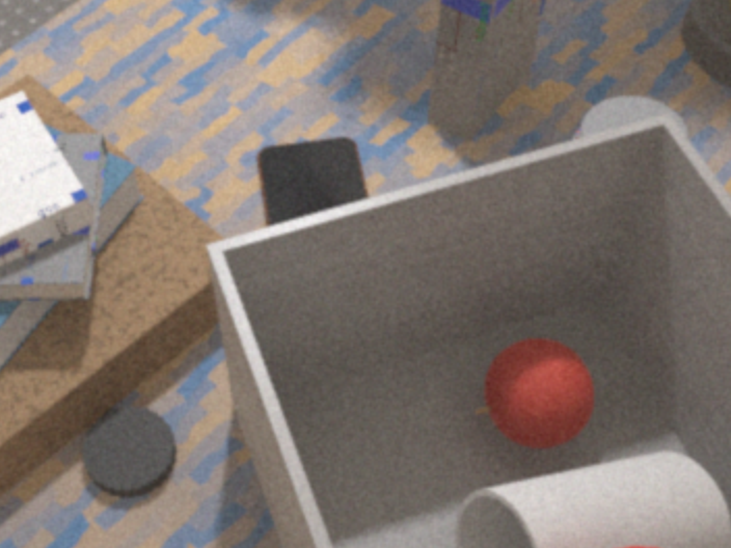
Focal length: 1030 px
<question>Tell me the depth offset from the spot at <459, 530> to the cap at <129, 451>. Tell me briefly.</question>
<answer>Roughly 4.5 inches.</answer>
<question>If you stretched a string from the cap at <129, 451> straight to the spot at <588, 262>, how long would it be? Tell me briefly.</question>
<answer>~12.3 inches</answer>
<question>What's the depth of the mug at <582, 530> in this frame? Answer in a sentence.</question>
<answer>The depth is 18.5 inches.</answer>
<question>If I'm looking through this camera, how far away is the spot at <376, 463>? Tell me briefly.</question>
<answer>Maybe 25.1 inches.</answer>
<question>Estimate depth: the spot at <588, 262>. Answer in a sentence.</question>
<answer>It's roughly 26.4 inches from the lens.</answer>
